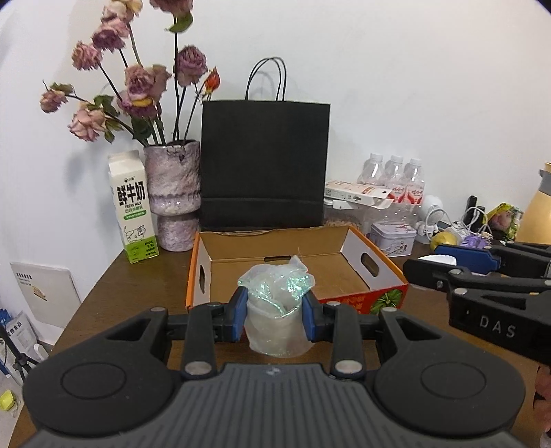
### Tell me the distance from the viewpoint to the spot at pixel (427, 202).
61.4 cm

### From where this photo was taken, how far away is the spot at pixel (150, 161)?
46.5 cm

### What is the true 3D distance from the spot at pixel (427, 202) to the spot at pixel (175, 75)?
66.7 cm

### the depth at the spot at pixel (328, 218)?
56.6 cm

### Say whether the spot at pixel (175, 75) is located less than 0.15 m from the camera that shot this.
no

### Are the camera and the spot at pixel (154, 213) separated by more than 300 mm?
yes

